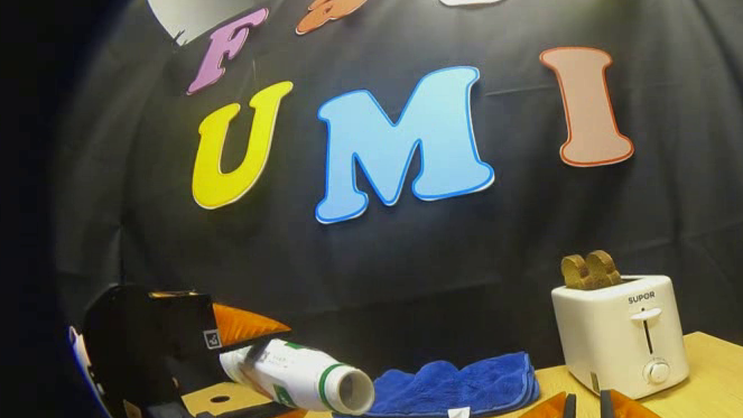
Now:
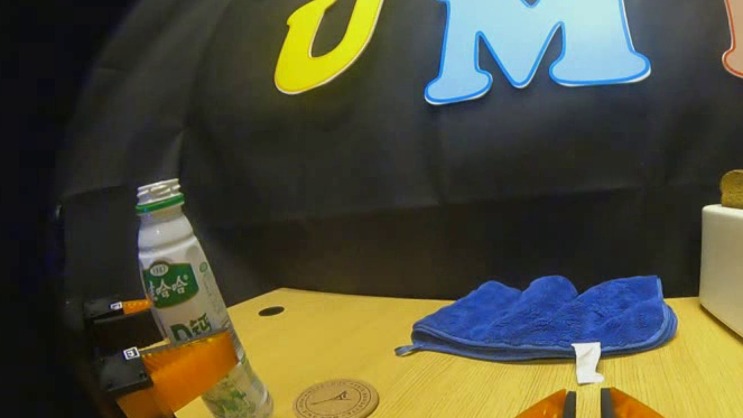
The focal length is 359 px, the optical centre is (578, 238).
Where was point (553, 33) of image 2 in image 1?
[413, 150]
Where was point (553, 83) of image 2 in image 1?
[416, 199]
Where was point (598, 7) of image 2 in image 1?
[449, 121]
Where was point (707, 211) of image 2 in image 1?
[554, 293]
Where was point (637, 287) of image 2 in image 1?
[505, 363]
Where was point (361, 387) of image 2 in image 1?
out of view
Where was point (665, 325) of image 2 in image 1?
[525, 390]
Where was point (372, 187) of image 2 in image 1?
[285, 294]
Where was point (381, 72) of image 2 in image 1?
[280, 187]
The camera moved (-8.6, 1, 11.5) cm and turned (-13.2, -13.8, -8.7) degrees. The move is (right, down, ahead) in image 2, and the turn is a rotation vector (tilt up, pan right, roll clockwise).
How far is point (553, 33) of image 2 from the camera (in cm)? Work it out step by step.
Match in image 1: (413, 150)
Lens distortion: too large to triangulate
Depth ≈ 52.7 cm
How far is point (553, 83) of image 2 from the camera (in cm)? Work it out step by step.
Match in image 1: (416, 199)
Lens distortion: too large to triangulate
Depth ≈ 54.2 cm
